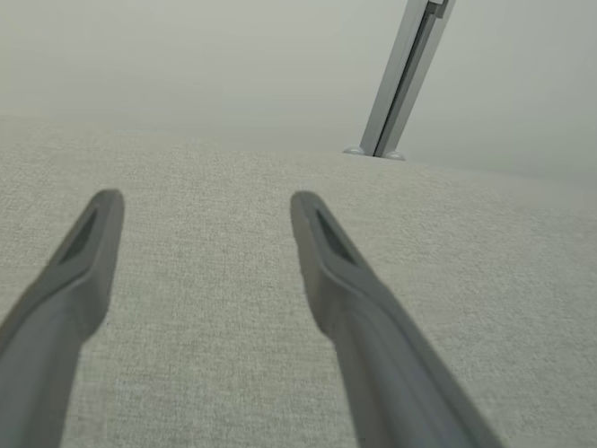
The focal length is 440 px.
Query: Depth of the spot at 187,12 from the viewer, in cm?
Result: Approximately 61.8 cm.
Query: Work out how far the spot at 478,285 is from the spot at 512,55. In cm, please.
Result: Approximately 55.5 cm.
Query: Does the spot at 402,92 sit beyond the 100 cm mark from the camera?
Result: No.
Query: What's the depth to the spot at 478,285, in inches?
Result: Approximately 12.7 in.
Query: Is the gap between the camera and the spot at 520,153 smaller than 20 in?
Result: No.
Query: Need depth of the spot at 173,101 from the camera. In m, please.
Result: Approximately 0.699 m.
